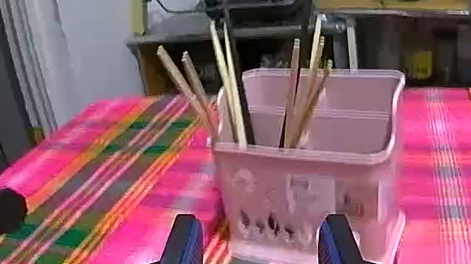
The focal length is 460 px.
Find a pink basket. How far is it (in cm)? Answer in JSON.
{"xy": [344, 167], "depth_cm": 31.3}
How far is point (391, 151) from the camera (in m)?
0.313
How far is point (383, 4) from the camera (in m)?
1.208
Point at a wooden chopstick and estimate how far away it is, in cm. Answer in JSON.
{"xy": [290, 107], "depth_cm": 32.1}
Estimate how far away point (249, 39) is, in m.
1.532
